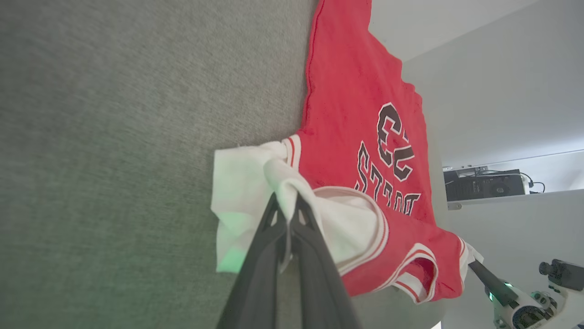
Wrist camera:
**Question:** the surface at x=406, y=314 further from lens than the surface at x=176, y=110
Answer yes or no.
**Answer:** Yes

**Question:** camera to the surface at x=278, y=98 distance pls
**Answer:** 6.6 inches

**Question:** Find the real distance, not the image one, between the surface at x=509, y=14 and the surface at x=176, y=110.
**Answer:** 30.7 inches

**Question:** Which is nearer in depth, the surface at x=509, y=14 or the surface at x=131, y=157?
**Answer:** The surface at x=131, y=157

**Question:** How far apart are the surface at x=131, y=157 and the surface at x=406, y=314 in real space, point to point?
**Answer:** 14.1 inches

**Question:** please estimate depth for the surface at x=383, y=177
**Answer:** 10.2 inches

